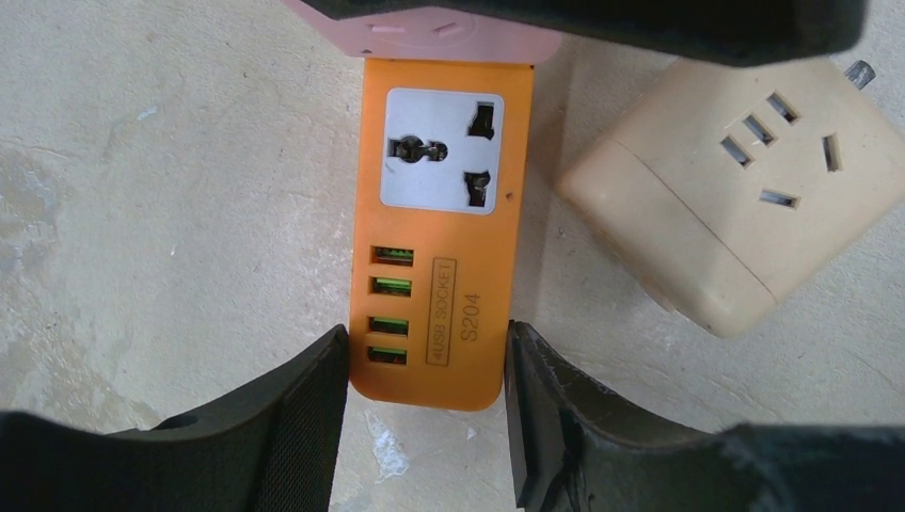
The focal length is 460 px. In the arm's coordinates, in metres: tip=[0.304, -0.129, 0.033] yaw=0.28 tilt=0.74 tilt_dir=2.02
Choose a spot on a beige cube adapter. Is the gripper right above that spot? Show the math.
Beige cube adapter: pixel (740, 176)
Going straight down, the gripper lands at: (435, 335)
Gap right in the picture ≈ 0.074 m
Gap up in the picture ≈ 0.048 m
Picture right, in the arm's axes = (cos(yaw), sin(yaw)) = (cos(0.28), sin(0.28)) = (0.961, 0.276)
Picture up, in the arm's axes = (-sin(yaw), cos(yaw)) = (-0.276, 0.961)
Move = gap right * picture right + gap up * picture up = 0.074 * (0.961, 0.276) + 0.048 * (-0.276, 0.961) = (0.058, 0.067) m
Target = tip + move = (0.304, -0.129) + (0.058, 0.067) = (0.362, -0.062) m
Length of the move = sqrt(0.058^2 + 0.067^2) = 0.089 m
Lined up (within 0.02 m)? 0.089 >= 0.02, so no
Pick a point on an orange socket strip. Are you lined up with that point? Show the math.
Orange socket strip: pixel (444, 109)
Going straight down, the gripper lands at: (435, 335)
Gap right in the picture ≈ 0.005 m
Gap up in the picture ≈ 0.068 m
Picture right, in the arm's axes = (cos(yaw), sin(yaw)) = (cos(0.28), sin(0.28)) = (0.961, 0.276)
Picture up, in the arm's axes = (-sin(yaw), cos(yaw)) = (-0.276, 0.961)
Move = gap right * picture right + gap up * picture up = 0.005 * (0.961, 0.276) + 0.068 * (-0.276, 0.961) = (-0.014, 0.067) m
Target = tip + move = (0.304, -0.129) + (-0.014, 0.067) = (0.290, -0.062) m
Length of the move = sqrt((-0.014)^2 + 0.067^2) = 0.068 m
Lined up (within 0.02 m)? 0.068 >= 0.02, so no
